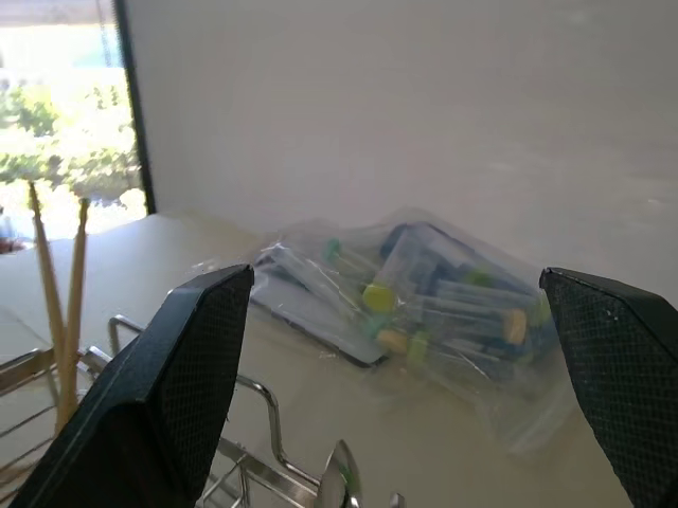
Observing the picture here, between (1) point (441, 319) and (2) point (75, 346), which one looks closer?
(2) point (75, 346)

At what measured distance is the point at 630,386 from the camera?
0.233 feet

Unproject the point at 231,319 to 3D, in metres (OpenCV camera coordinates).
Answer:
(-0.021, 0.013, 0.087)

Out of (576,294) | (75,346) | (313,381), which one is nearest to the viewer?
(576,294)

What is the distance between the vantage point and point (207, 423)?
0.240 ft

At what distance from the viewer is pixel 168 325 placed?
0.069 m

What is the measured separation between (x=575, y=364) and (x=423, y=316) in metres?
0.349

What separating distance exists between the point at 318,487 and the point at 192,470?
4.54 inches

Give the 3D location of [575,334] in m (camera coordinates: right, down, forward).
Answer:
(0.052, 0.017, 0.088)

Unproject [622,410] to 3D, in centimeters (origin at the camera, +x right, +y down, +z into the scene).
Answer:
(5.1, 2.7, 7.3)

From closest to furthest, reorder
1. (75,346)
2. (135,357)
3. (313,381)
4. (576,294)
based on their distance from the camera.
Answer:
(135,357), (576,294), (75,346), (313,381)

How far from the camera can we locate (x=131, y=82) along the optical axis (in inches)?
40.43

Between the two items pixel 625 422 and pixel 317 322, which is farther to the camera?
pixel 317 322

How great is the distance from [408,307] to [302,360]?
0.126m

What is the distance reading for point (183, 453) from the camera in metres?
0.065

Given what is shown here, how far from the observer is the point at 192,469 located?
68mm

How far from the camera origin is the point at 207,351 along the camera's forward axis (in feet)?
0.242

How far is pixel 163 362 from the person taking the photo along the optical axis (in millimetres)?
62

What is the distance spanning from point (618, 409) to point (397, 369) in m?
0.354

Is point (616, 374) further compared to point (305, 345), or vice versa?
point (305, 345)

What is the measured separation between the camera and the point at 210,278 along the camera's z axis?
8.7 cm

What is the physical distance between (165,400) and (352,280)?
16.86 inches
